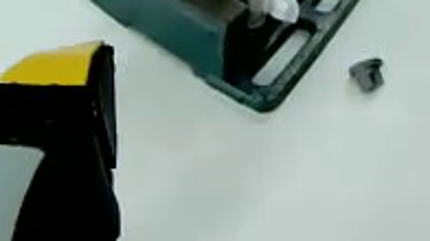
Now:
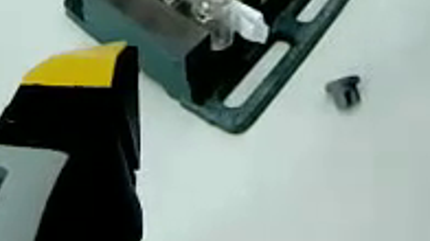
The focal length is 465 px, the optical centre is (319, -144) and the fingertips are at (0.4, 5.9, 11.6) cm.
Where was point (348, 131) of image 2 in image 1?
[370, 113]
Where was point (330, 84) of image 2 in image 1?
[353, 66]
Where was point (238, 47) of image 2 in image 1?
[268, 27]
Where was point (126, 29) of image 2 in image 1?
[159, 2]
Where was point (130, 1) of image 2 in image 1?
out of view
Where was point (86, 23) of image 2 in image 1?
[105, 0]
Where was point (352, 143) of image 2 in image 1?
[373, 124]
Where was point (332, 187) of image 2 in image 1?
[360, 162]
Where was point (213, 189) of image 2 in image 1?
[242, 163]
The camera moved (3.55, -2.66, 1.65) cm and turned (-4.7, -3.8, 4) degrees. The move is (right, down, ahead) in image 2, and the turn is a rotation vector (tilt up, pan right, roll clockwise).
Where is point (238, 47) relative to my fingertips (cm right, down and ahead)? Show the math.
Match in image 1: (268, 27)
Lens distortion: large, but it mostly cancels out here
Corrected for the turn = (268, 27) rotated by (4.7, 3.8, -4) degrees = (310, -14)
Shift in x = 310 − 238 = 72 px
Pixels from centre = 310 − 319 = -9 px
Depth = (focal length × move right − pixels from centre × move ahead) / shift = (465 × 3.55 − (-9) × 1.65) / 72 = (1650.75 − (-14.85)) / 72 = 1665.6 / 72 = 23.1 cm
Right of the camera ≈ -4.3 cm
Down from the camera ≈ 10.2 cm
Offset = (right, down, depth) − fingertips = (-4.3, 10.2, 23.1) − (0.4, 5.9, 11.6) = (-4.7, 4.3, 11.5) cm
Would closing now pinch that exact spot? no
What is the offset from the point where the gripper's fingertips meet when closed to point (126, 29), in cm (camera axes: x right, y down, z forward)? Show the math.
Match in image 1: (159, 2)
Lens distortion: too large to triangulate
Depth ≈ 20.4 cm
Right of the camera ≈ -9.5 cm
Down from the camera ≈ 8.5 cm
Offset = (right, down, depth) − fingertips = (-9.5, 8.5, 20.4) − (0.4, 5.9, 11.6) = (-9.9, 2.6, 8.8) cm
Would closing now pinch that exact spot? no
